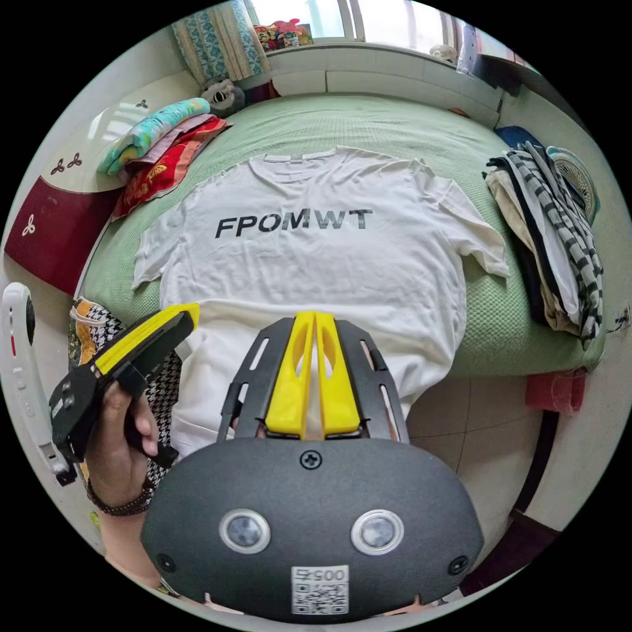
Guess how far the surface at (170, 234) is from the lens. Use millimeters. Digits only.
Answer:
324
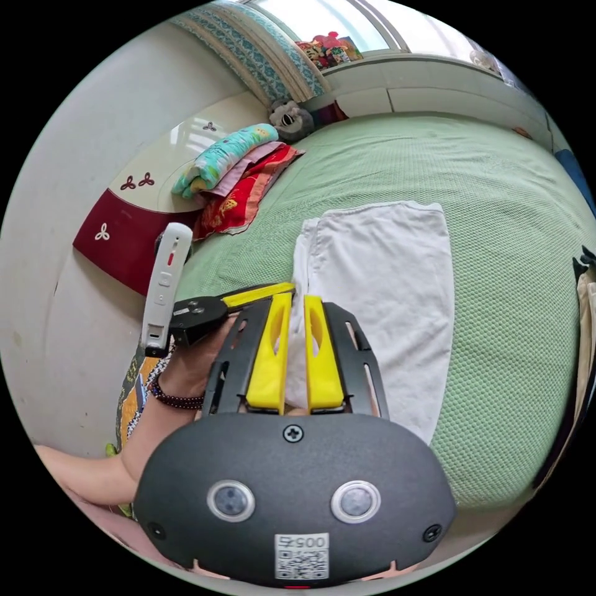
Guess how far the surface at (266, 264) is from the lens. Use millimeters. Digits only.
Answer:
396
